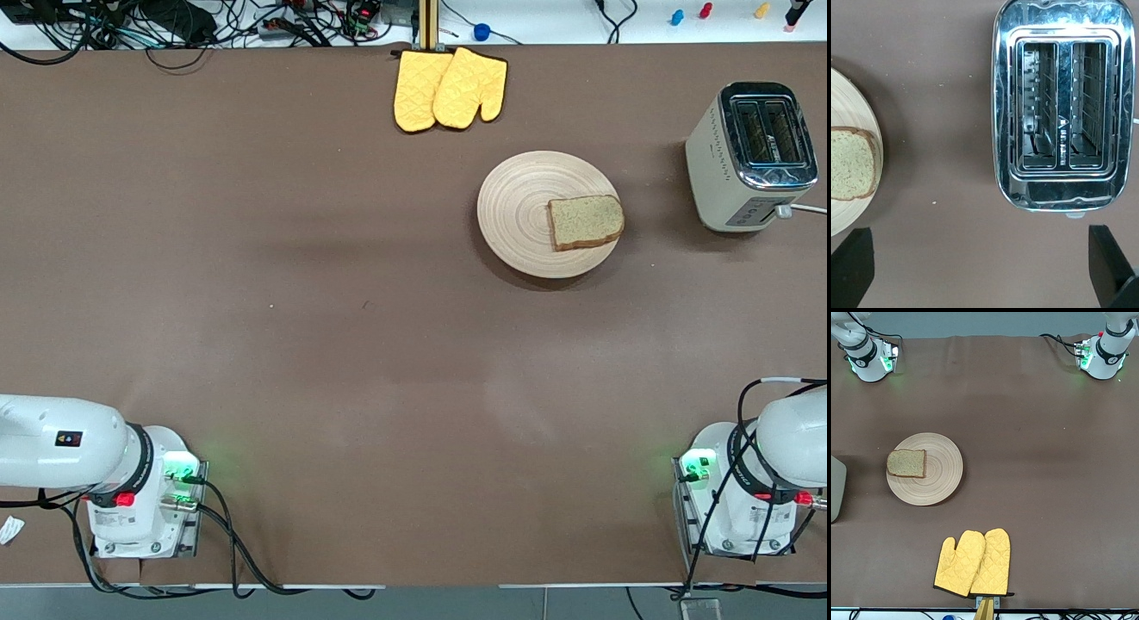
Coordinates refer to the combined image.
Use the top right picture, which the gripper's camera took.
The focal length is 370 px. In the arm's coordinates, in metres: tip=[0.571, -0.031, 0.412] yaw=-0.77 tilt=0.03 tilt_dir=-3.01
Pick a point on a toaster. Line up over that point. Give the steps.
Toaster: at (1064, 112)
Going straight down, the gripper lands at: (997, 123)
Gap right in the picture: about 0.074 m
Gap up in the picture: about 0.010 m
Picture right, in the arm's axes = (cos(yaw), sin(yaw)) = (cos(-0.77), sin(-0.77)) = (0.718, -0.696)
Picture up, in the arm's axes = (-sin(yaw), cos(yaw)) = (0.696, 0.718)
Move = gap right * picture right + gap up * picture up = 0.074 * (0.718, -0.696) + 0.010 * (0.696, 0.718) = (0.060, -0.044) m
Goal = tip + move = (0.571, -0.031) + (0.060, -0.044) = (0.631, -0.075) m
Length of the move = sqrt(0.060^2 + (-0.044)^2) = 0.074 m
Lined up to begin with (within 0.02 m)? 0.074 >= 0.02, so no
